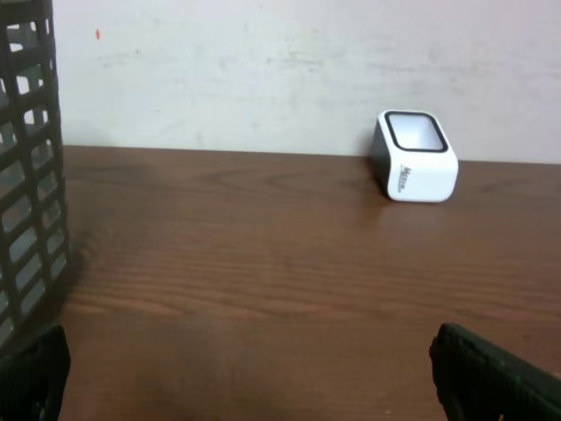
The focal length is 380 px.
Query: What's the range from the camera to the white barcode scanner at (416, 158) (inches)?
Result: It's about 19.4 in away.
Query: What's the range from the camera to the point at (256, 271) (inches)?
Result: It's about 14.7 in away.
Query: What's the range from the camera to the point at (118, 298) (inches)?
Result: It's about 12.8 in away.
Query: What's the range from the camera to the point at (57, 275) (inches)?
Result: It's about 11.0 in away.
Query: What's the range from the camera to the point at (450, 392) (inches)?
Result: It's about 3.4 in away.
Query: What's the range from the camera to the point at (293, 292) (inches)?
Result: It's about 13.9 in away.
